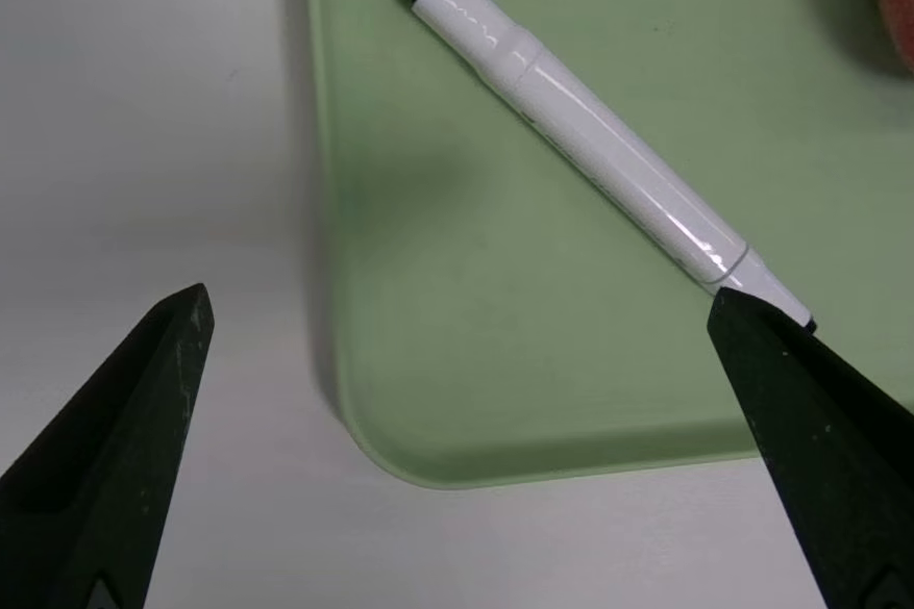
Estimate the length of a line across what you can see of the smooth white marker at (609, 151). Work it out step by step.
Real span ~ 1.6 cm
Edges: (586, 176), (630, 130)
Span in the image = sqrt((630 - 586)**2 + (176 - 130)**2) = 64 px
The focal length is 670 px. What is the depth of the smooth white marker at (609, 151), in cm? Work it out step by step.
Distance = focal length * real span / span in the image = 670 * 1.6 / 64 = 16.8 cm
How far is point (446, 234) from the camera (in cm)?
18.8
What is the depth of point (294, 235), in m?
0.186
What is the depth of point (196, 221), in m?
0.182
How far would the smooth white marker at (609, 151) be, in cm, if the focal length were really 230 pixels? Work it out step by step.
Distance = focal length * real span / span in the image = 230 * 1.6 / 64 = 5.8 cm
